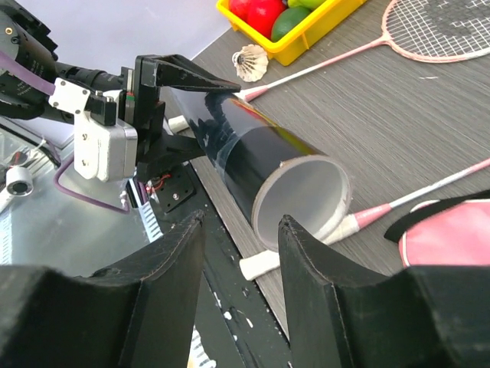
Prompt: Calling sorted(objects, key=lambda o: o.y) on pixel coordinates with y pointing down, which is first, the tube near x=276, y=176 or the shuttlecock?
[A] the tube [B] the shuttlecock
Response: [B] the shuttlecock

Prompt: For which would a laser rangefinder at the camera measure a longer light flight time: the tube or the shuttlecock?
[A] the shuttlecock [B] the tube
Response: [A] the shuttlecock

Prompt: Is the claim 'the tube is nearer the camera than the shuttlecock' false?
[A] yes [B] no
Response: [B] no

